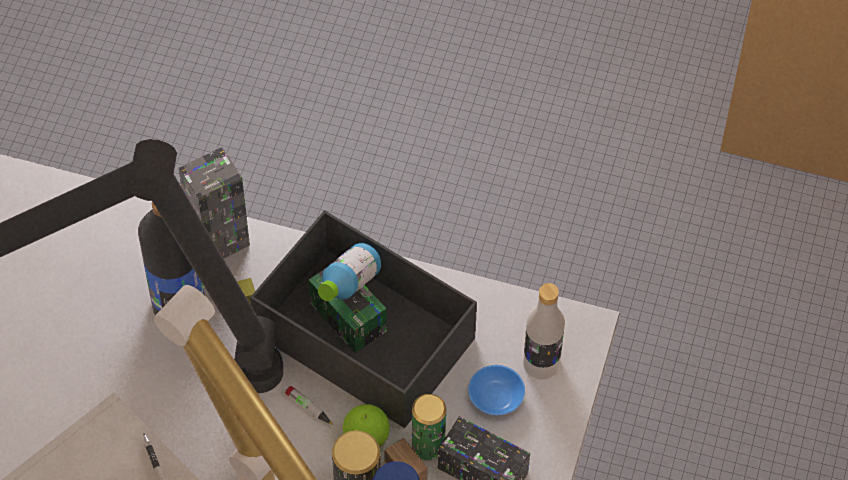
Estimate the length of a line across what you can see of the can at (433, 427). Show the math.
True span ≈ 5.1 cm
Opposite edges: (412, 427), (445, 427)
Span in the image = 445 - 412 = 33 px
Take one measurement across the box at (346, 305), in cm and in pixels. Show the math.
True span ≈ 8.7 cm
Opposite edges: (328, 322), (366, 288)
Span in the image = √((366 - 328)² + (322 - 288)²) = 51 px
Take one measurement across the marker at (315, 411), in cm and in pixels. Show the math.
True span ≈ 9.5 cm
Opposite edges: (287, 388), (332, 424)
Span in the image = √((332 - 287)² + (424 - 388)²) = 58 px
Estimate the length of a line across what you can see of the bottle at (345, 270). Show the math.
True span ≈ 5.5 cm
Opposite edges: (337, 260), (359, 287)
Span in the image = √((359 - 337)² + (287 - 260)²) = 35 px
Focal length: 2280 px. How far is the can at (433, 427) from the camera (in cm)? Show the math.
Depth = focal length · true span / span in the image = 2280 · 5.1 / 33 = 352.4 cm
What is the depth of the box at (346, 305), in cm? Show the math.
Depth = focal length · true span / span in the image = 2280 · 8.7 / 51 = 388.9 cm
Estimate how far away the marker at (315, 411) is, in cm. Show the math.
Depth = focal length · true span / span in the image = 2280 · 9.5 / 58 = 373.4 cm
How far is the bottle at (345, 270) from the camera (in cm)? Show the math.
Depth = focal length · true span / span in the image = 2280 · 5.5 / 35 = 358.3 cm
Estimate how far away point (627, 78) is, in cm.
489.1
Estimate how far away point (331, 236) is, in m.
3.748
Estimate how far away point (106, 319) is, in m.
3.731
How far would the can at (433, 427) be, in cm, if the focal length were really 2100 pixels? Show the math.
Depth = focal length · true span / span in the image = 2100 · 5.1 / 33 = 324.5 cm
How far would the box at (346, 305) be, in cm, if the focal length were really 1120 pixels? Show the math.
Depth = focal length · true span / span in the image = 1120 · 8.7 / 51 = 191.1 cm
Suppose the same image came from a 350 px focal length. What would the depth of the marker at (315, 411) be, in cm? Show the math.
Depth = focal length · true span / span in the image = 350 · 9.5 / 58 = 57.3 cm
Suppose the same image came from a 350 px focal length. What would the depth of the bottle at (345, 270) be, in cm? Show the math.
Depth = focal length · true span / span in the image = 350 · 5.5 / 35 = 55.0 cm
